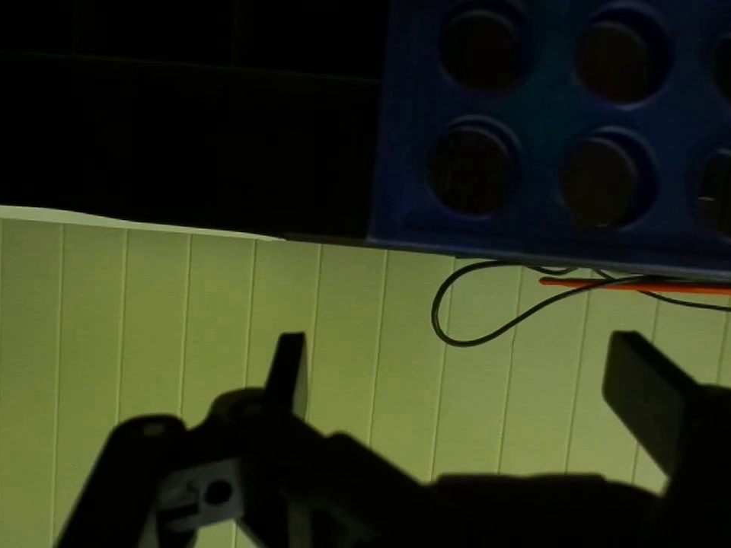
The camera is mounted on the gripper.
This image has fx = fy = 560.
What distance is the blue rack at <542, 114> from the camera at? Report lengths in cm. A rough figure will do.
Approx. 15 cm.

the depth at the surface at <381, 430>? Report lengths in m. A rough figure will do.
Approx. 0.71 m.

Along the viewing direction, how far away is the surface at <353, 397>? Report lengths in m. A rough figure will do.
Approx. 0.71 m.

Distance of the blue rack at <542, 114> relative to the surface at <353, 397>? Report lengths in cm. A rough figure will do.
Approx. 59 cm.

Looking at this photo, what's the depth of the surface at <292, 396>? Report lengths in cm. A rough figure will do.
Approx. 13 cm.

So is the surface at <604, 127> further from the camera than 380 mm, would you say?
No.

